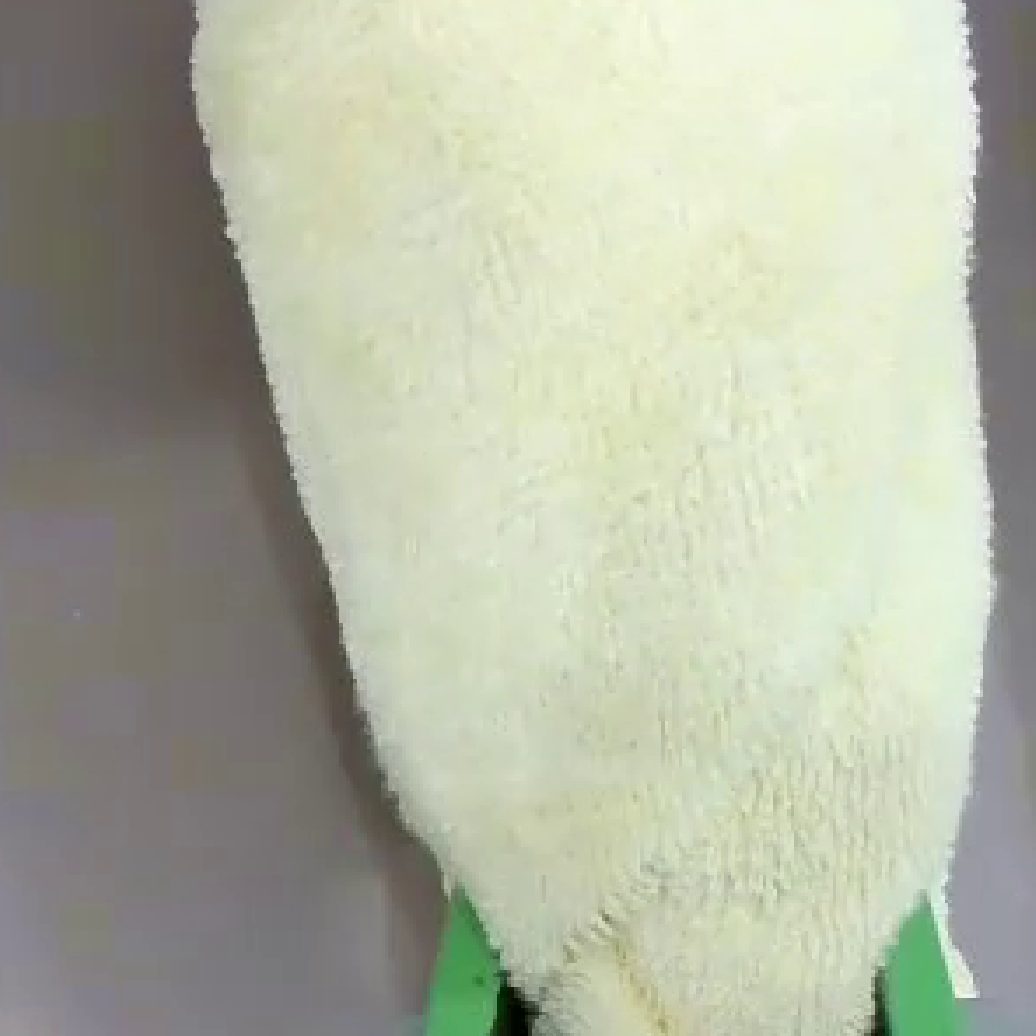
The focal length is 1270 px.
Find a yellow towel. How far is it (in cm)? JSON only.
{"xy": [610, 425], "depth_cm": 10.2}
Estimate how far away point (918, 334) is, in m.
0.109
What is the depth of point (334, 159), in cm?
9.6
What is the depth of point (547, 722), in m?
0.111
